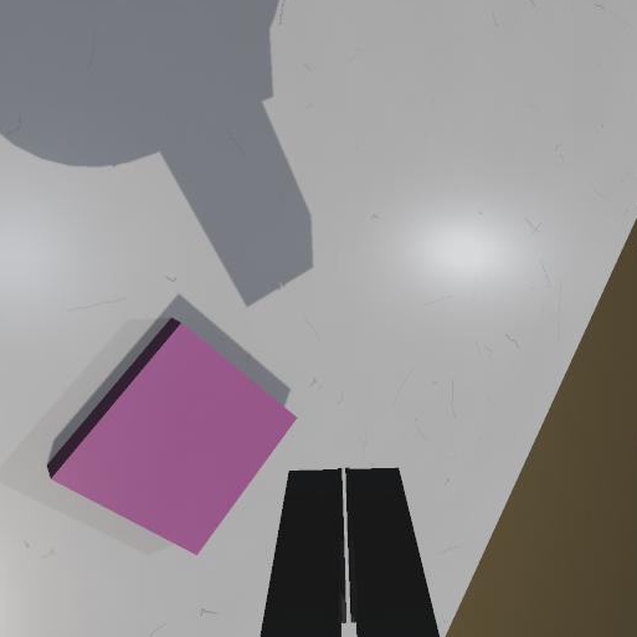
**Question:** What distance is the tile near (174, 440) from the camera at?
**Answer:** From the viewpoint of this photo, the tile near (174, 440) is 157 millimeters away.

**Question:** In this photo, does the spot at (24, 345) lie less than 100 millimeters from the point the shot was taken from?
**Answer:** No.

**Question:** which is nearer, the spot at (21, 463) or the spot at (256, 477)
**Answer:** Looking at the spot at (21, 463) and the spot at (256, 477), the camera sits closer to the spot at (21, 463).

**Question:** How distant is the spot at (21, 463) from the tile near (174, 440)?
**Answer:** The distance separating the tile near (174, 440) and the spot at (21, 463) is roughly 40 millimeters.

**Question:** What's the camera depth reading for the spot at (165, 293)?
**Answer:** From where the picture was taken, the spot at (165, 293) is about 159 millimeters away.

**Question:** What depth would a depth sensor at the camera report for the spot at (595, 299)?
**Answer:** By my estimate, the spot at (595, 299) is 285 millimeters from the camera.

